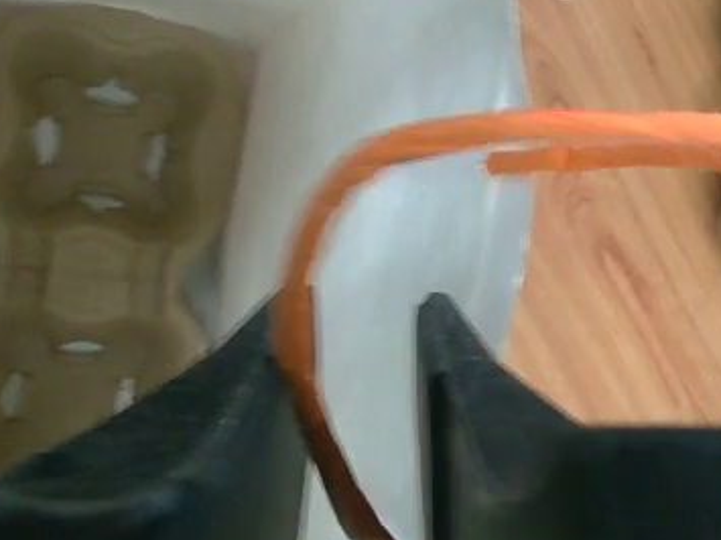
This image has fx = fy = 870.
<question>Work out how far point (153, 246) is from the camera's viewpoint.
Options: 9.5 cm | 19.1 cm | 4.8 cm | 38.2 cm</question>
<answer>38.2 cm</answer>
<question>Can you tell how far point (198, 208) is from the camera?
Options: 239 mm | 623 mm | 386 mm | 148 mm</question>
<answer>386 mm</answer>
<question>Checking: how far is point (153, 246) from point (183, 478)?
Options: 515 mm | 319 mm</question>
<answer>319 mm</answer>
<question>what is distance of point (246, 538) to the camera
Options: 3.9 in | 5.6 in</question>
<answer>3.9 in</answer>
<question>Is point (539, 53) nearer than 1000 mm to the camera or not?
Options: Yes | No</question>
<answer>Yes</answer>
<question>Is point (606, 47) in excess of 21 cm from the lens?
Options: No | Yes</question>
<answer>Yes</answer>
